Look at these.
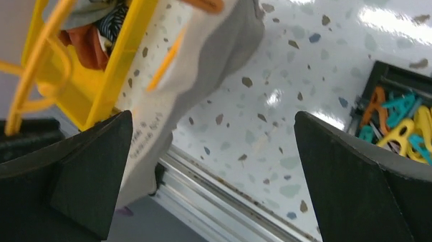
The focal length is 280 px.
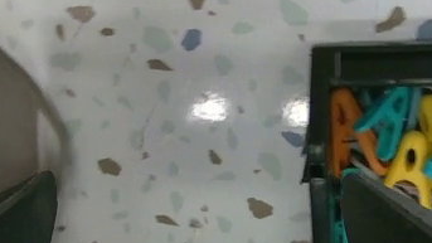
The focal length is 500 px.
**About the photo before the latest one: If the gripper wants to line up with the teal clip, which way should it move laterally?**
right

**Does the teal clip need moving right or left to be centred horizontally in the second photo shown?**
left

